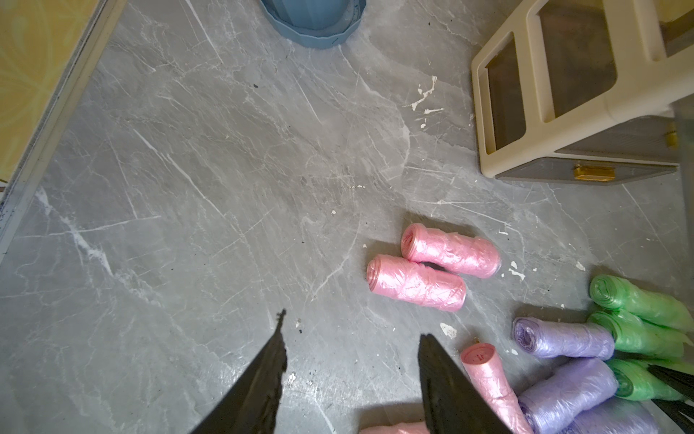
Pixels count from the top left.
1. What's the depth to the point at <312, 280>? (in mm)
The depth is 257 mm.
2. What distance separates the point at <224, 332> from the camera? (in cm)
23.6 cm from the camera.
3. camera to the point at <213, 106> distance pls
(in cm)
The point at <213, 106> sits about 26.7 cm away.
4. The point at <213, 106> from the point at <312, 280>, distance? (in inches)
That's roughly 8.2 in.
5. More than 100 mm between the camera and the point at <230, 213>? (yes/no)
yes
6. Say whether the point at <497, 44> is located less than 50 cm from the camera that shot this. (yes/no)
yes
